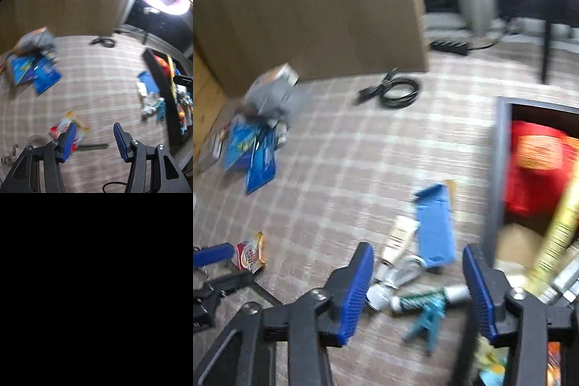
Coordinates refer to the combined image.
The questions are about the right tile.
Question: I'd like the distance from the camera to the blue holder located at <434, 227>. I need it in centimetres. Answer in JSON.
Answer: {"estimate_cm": 22.2}

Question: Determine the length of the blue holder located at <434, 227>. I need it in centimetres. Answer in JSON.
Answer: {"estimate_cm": 7.8}

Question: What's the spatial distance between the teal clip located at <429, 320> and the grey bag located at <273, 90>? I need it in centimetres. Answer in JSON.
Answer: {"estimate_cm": 39.1}

